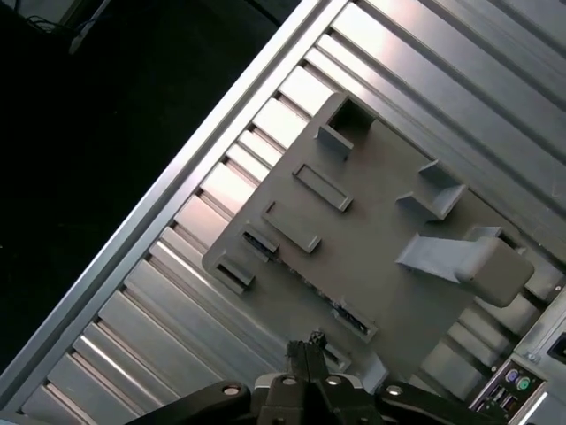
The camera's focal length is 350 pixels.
Input: What distance separates the plate at (305, 282) from the camera?
Output: approximately 12.6 inches
Input: What is the distance between the camera and the spot at (258, 406)?
Output: approximately 4.2 inches
Input: Range to the spot at (68, 14)?
Output: approximately 41.9 inches
Input: Please estimate how far the plate at (305, 282) lies from the spot at (55, 296).
Output: approximately 46.3 inches
Input: Depth estimate for the spot at (493, 341), please.
Output: approximately 12.7 inches
Input: Check whether the distance from the camera to the spot at (55, 296) exceeds 34 inches.
Output: yes
